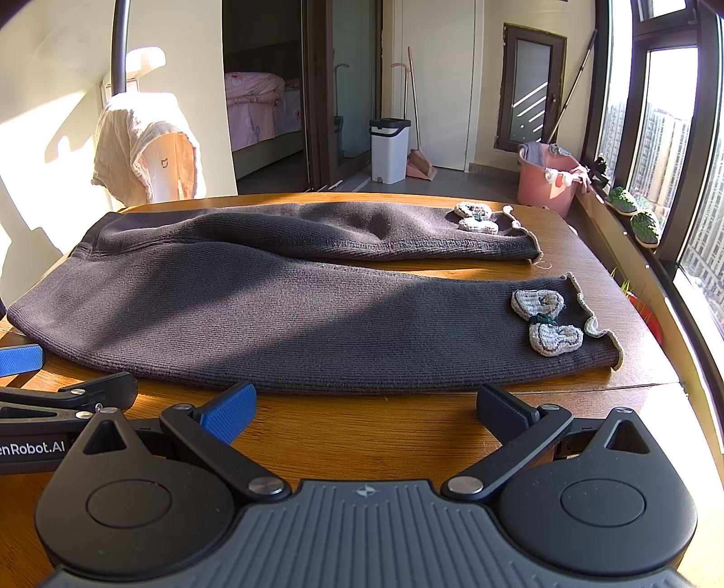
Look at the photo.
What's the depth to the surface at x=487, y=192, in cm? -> roughly 192.5 cm
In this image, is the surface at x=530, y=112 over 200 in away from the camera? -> no
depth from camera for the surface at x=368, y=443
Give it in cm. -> roughly 13.8 cm
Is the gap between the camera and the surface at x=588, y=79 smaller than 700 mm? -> no
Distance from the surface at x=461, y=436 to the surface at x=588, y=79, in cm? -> roughly 257.4 cm
